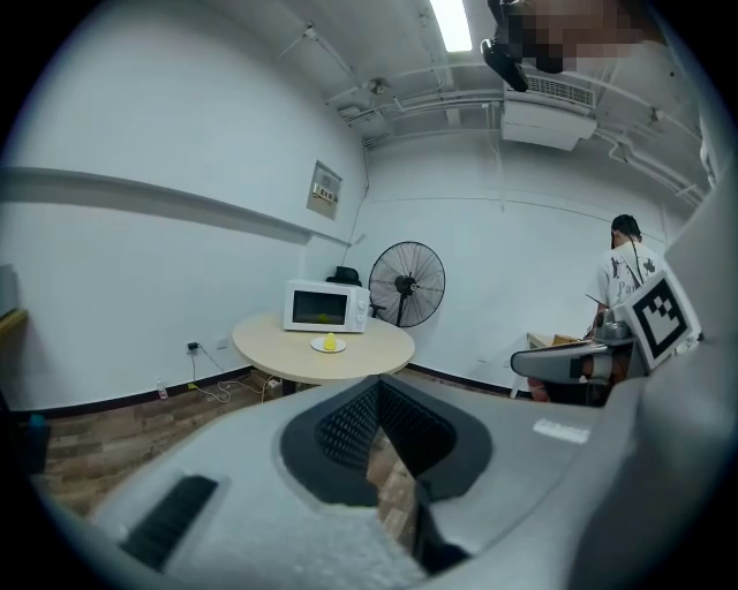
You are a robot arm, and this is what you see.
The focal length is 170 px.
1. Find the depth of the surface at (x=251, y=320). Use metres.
0.861 metres
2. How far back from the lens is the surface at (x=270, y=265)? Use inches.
59.0 inches
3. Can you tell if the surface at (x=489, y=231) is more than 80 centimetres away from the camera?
yes
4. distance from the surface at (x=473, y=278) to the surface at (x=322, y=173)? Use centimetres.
200.2 centimetres
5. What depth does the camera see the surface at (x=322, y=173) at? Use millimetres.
1661 millimetres
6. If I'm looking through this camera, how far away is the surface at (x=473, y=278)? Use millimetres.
1711 millimetres
